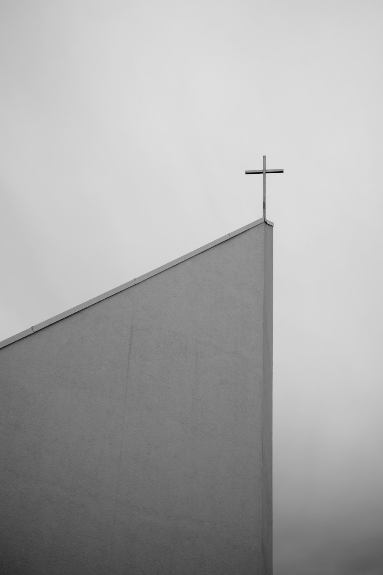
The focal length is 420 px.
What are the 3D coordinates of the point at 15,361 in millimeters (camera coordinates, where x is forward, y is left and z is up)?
(6441, 2673, -1122)

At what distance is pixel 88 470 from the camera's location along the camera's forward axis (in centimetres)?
614

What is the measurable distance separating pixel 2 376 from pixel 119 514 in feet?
8.66

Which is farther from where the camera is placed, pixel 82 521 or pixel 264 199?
pixel 264 199

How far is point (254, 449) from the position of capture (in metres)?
6.73

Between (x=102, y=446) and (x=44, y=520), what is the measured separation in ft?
3.92

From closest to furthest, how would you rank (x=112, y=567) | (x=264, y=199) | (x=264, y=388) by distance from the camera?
(x=112, y=567) < (x=264, y=388) < (x=264, y=199)

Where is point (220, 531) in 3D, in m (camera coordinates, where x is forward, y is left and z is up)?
(6.18, -0.42, -3.56)

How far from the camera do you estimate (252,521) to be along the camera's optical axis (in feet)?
20.8

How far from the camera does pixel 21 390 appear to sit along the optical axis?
6324 millimetres

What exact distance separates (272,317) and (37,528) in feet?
16.4

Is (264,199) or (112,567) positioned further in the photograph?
(264,199)

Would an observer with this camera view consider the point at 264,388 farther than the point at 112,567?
Yes

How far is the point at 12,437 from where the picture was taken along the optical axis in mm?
6102

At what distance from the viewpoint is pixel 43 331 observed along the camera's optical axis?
6.66 metres

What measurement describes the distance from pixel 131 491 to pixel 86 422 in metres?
1.19

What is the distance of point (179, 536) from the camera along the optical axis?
6051 millimetres

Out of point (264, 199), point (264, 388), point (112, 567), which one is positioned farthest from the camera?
point (264, 199)

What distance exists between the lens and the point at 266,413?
23.1 feet

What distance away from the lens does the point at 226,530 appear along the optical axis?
20.3 ft

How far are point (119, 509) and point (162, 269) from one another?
3743mm

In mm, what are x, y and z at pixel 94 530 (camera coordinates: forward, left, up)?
(5906, 1361, -3387)

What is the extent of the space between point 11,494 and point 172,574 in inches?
98.5
